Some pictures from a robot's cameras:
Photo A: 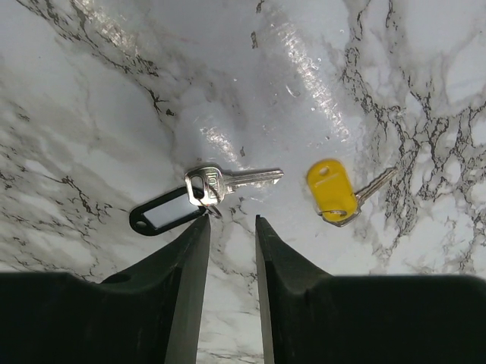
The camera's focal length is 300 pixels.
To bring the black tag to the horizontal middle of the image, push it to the right.
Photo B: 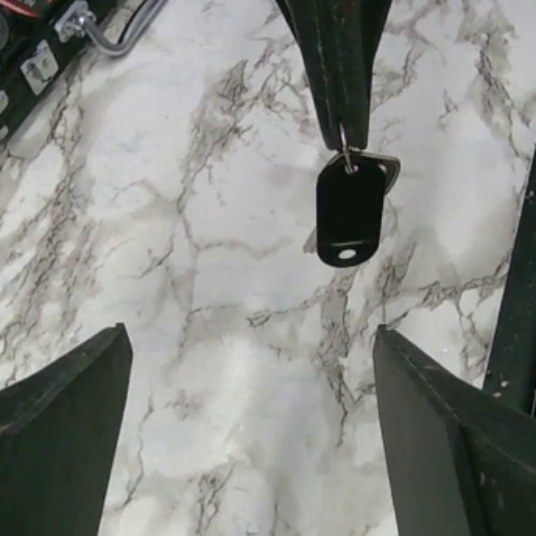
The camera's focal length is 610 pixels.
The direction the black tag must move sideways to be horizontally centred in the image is left.
